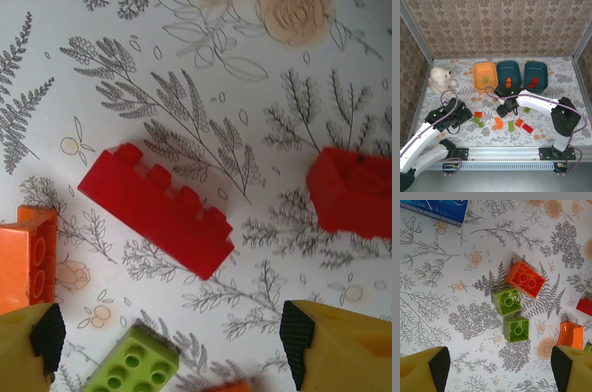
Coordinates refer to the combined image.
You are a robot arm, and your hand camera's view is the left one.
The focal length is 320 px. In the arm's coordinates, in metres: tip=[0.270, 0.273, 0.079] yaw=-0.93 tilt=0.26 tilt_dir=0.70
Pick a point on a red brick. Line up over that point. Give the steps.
Red brick: pixel (158, 208)
Spot straight below the gripper: (172, 269)
Error right in the picture ≈ -0.006 m
Error up in the picture ≈ 0.026 m
Picture right, in the arm's axes = (cos(yaw), sin(yaw)) = (cos(-0.93), sin(-0.93)) = (0.598, -0.802)
Picture up, in the arm's axes = (-sin(yaw), cos(yaw)) = (0.802, 0.598)
Move = error right × picture right + error up × picture up = -0.006 × (0.598, -0.802) + 0.026 × (0.802, 0.598) = (0.017, 0.020) m
Target = tip + move = (0.270, 0.273) + (0.017, 0.020) = (0.287, 0.293) m
Length of the move = √(0.017² + 0.020²) = 0.026 m
Lined up to begin with (within 0.02 m)? 0.026 ≥ 0.02, so no
